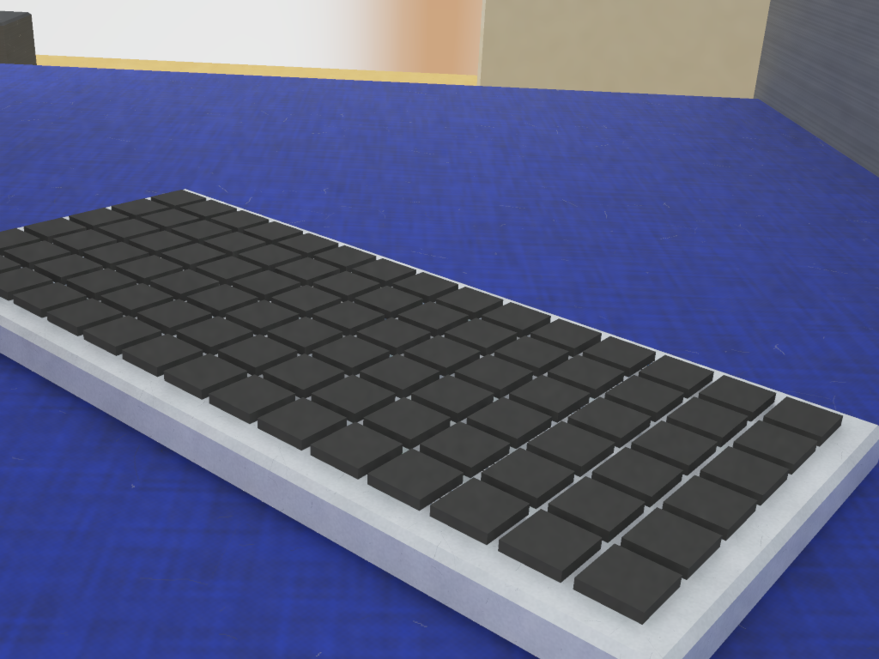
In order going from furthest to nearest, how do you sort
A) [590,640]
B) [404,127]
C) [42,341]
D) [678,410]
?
[404,127] > [42,341] > [678,410] > [590,640]

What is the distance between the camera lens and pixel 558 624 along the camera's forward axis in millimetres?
205

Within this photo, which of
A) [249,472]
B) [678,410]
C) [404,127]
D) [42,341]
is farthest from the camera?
[404,127]

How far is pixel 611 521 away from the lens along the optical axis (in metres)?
0.230

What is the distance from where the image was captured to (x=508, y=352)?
30.8cm

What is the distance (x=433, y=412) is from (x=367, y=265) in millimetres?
109

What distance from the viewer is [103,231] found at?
15.31 inches

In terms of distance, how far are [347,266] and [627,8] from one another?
239.6 cm

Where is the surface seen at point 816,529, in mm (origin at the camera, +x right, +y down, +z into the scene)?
(93, 49, 255)

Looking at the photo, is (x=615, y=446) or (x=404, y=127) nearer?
(x=615, y=446)

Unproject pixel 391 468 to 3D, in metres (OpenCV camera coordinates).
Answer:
(-0.011, 0.033, 0.245)

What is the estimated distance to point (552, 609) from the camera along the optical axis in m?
0.207

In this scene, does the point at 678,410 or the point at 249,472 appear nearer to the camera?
the point at 249,472

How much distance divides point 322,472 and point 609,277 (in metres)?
0.204

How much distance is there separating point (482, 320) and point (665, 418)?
72 mm

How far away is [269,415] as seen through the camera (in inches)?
10.46

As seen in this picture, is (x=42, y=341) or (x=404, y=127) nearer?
(x=42, y=341)

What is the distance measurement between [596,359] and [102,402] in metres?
0.143

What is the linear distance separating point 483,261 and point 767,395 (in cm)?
16.2

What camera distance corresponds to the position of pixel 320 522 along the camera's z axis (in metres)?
0.244

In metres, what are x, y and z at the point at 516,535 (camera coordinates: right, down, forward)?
(0.017, 0.044, 0.224)

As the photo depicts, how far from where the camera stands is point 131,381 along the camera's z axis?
285 millimetres

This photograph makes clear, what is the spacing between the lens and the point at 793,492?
0.824 feet
